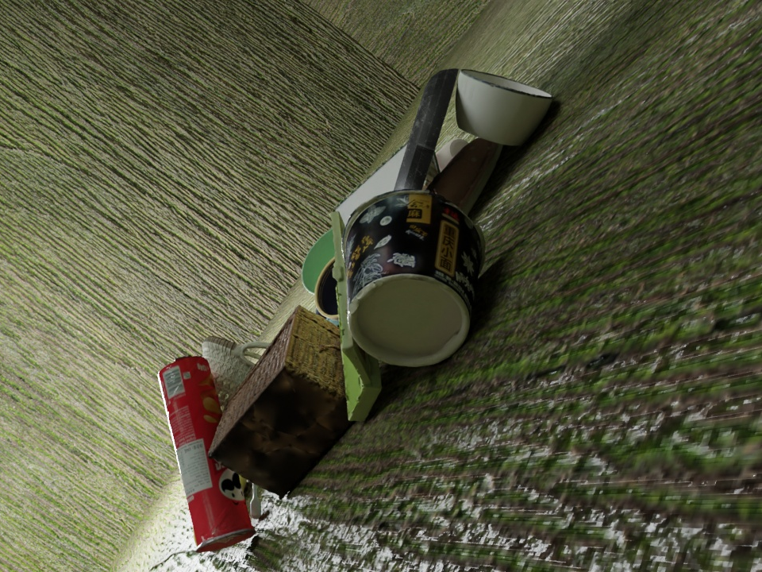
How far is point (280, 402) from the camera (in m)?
0.802
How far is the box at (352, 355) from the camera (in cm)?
76.5
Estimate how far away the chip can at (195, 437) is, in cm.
90.9
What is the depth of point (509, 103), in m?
0.842
